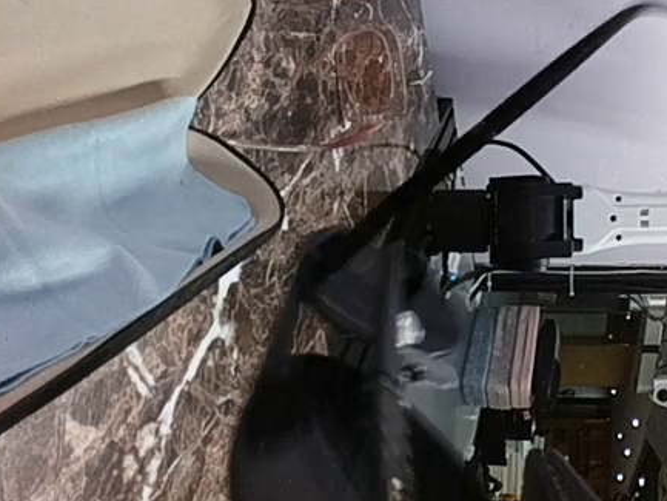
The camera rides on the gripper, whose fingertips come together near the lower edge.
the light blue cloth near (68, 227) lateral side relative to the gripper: Left
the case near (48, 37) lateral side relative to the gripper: Left
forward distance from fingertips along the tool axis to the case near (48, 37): 5.3 cm
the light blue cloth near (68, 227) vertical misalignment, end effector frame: 3.4 cm up
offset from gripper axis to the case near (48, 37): 9.6 cm left, then 8.0 cm up
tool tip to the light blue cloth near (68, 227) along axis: 3.8 cm
